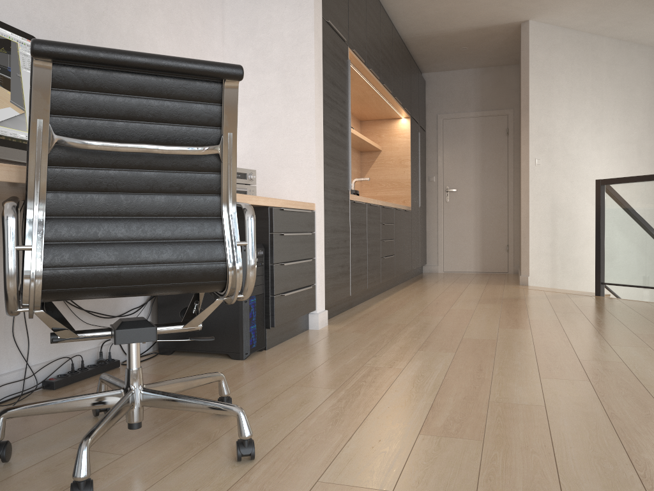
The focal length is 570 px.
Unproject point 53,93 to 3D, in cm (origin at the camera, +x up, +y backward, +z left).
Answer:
(33, -124, 60)

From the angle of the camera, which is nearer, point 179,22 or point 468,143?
point 179,22

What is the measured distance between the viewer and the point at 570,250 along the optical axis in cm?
608

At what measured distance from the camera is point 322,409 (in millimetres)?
1864

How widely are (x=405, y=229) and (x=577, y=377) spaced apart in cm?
401

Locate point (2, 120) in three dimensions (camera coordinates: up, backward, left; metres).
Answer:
(0.40, -1.82, 1.04)

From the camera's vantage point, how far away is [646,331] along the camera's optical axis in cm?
320

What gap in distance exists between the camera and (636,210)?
4.57 metres

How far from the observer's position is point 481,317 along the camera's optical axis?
3.77m

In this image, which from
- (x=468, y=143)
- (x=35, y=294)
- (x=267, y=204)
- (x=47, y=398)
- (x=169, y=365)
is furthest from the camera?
(x=468, y=143)

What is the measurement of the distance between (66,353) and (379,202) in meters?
3.21

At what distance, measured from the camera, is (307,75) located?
335cm

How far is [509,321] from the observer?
3577 millimetres

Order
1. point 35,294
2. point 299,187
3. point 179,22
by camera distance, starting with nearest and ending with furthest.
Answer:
point 35,294
point 179,22
point 299,187

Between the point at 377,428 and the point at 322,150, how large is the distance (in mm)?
2117

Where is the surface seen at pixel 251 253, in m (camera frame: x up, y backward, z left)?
(-0.02, -1.49, 0.20)

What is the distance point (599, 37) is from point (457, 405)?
5756 mm

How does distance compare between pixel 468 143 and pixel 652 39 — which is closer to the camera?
pixel 652 39

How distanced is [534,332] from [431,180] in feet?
15.3

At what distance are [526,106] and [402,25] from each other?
1522 millimetres

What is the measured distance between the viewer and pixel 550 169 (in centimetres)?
592

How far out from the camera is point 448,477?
4.41 ft

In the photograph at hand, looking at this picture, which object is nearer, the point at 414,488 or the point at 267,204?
the point at 414,488
